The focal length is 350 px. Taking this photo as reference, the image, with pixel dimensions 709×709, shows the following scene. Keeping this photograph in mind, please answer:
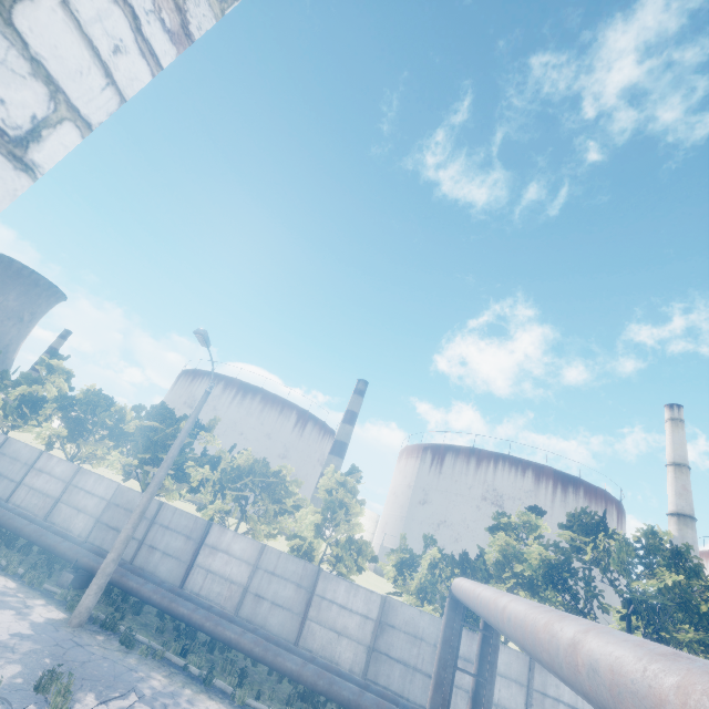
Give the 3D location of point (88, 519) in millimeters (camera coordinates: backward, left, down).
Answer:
(-18016, 13540, 8360)

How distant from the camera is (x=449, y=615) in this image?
34.0 ft

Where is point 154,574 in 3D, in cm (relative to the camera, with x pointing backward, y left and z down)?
(-1633, 921, 1013)

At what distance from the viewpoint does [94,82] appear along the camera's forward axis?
4.15 feet

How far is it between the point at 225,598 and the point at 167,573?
3080 millimetres

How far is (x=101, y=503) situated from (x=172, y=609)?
8.55 meters

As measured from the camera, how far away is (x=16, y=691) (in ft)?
26.0

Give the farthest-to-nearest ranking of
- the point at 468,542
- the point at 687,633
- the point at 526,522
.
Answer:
the point at 468,542 > the point at 526,522 > the point at 687,633

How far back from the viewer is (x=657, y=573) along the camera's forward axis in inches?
535

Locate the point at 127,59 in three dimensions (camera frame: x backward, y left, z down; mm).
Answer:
(-1352, 864, -1126)

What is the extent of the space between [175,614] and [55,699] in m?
5.42

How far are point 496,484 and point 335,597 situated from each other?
67.5 metres

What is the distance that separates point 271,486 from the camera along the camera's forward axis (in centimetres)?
2066

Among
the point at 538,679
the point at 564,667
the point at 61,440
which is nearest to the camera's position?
the point at 564,667

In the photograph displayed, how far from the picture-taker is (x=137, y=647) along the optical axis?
11656 millimetres

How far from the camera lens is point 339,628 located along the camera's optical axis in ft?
47.3

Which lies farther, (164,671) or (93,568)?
(93,568)

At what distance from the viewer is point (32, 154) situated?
1.14 meters

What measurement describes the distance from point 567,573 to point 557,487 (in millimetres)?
67368

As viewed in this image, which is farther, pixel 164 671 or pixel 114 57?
pixel 164 671

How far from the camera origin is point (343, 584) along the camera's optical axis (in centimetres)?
1505

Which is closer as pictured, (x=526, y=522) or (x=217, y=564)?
(x=217, y=564)

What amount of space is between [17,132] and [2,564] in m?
19.9
